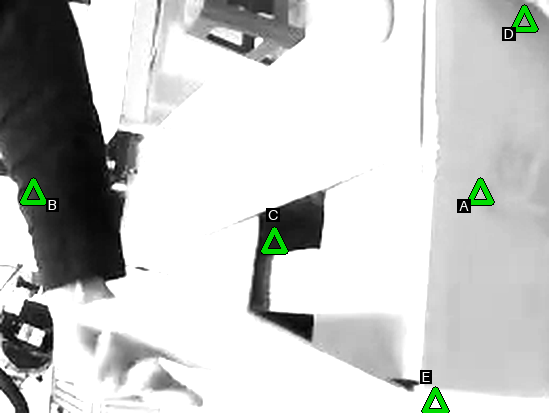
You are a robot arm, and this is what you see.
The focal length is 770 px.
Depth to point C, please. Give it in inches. 24.0
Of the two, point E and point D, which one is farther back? point E
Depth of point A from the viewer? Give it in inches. 15.8
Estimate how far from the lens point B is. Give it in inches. 24.9
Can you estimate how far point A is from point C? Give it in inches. 9.3
